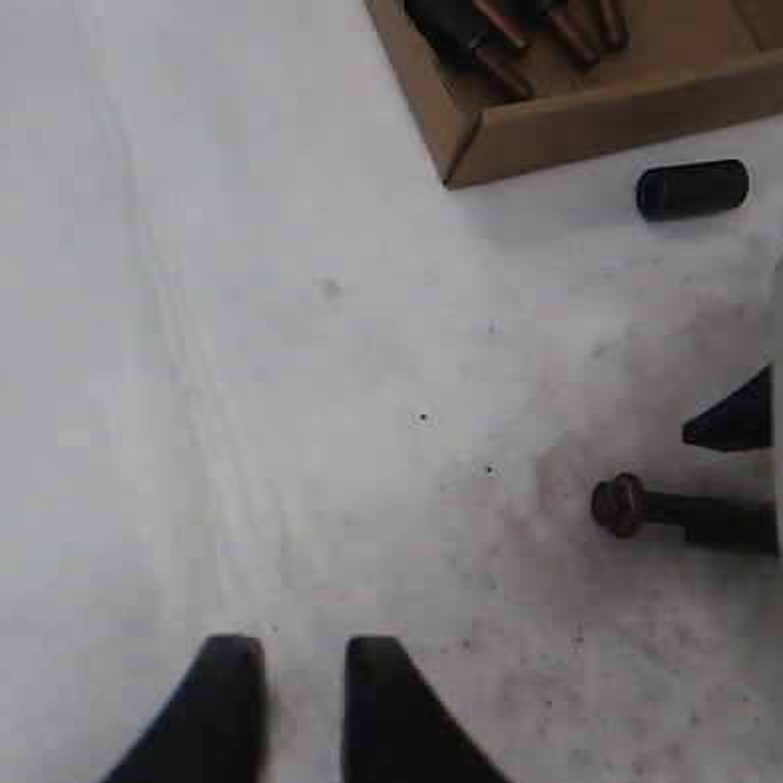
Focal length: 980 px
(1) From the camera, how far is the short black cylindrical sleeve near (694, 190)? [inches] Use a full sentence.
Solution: The estimated depth of the short black cylindrical sleeve near (694, 190) from the camera is 13.7 in.
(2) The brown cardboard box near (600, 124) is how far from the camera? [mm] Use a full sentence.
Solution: The estimated depth of the brown cardboard box near (600, 124) from the camera is 345 mm.
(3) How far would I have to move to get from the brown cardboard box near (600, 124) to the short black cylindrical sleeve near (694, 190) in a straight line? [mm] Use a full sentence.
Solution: The distance from the brown cardboard box near (600, 124) to the short black cylindrical sleeve near (694, 190) is 40 mm.
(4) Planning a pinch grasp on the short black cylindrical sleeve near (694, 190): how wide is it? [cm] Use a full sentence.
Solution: The real width of the short black cylindrical sleeve near (694, 190) is roughly 2.0 cm.
